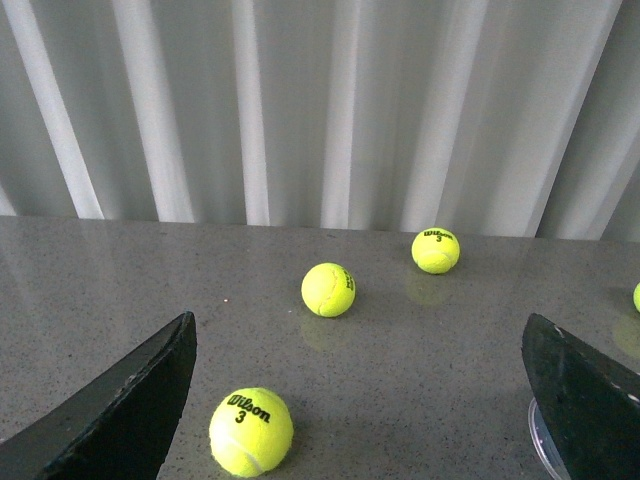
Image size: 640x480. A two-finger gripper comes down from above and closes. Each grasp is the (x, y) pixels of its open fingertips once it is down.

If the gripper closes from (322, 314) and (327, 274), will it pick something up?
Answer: Yes

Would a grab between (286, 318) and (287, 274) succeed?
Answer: No

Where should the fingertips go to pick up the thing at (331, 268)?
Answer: [[293, 293], [362, 294]]

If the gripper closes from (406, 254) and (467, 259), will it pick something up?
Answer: Yes

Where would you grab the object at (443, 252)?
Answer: [[405, 247], [465, 260]]

